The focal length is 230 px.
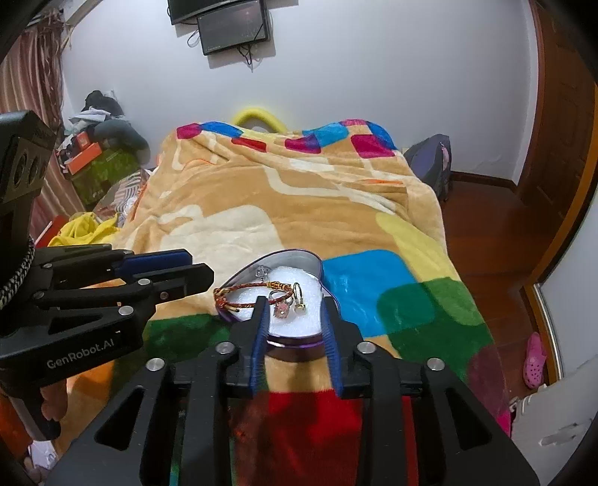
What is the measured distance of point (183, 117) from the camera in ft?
4.170

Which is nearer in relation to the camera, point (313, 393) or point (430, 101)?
point (313, 393)

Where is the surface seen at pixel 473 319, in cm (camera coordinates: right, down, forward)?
(18.4, 7.2, 17.1)

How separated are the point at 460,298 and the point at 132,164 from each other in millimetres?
2033

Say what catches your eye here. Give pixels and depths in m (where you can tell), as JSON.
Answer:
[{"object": "gold ring", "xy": [298, 297]}, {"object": "pinkish stone", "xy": [281, 307], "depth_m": 0.180}, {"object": "red braided bracelet", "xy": [243, 290]}]

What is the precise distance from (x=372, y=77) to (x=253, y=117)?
0.759 metres

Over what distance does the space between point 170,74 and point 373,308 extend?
1.691 metres

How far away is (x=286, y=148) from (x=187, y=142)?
1.026 feet

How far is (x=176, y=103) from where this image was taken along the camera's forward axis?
1197 millimetres

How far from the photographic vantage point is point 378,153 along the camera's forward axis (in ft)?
1.855

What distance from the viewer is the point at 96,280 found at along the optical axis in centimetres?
10.8

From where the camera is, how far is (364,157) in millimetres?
572

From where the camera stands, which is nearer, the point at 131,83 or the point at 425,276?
the point at 425,276

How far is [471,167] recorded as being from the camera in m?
1.248

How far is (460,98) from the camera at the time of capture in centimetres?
92.5

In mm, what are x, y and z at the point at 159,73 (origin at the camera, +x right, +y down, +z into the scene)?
(-885, -1166, 1021)

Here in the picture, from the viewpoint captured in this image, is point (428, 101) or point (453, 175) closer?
point (428, 101)

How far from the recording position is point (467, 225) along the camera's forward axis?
1.039m
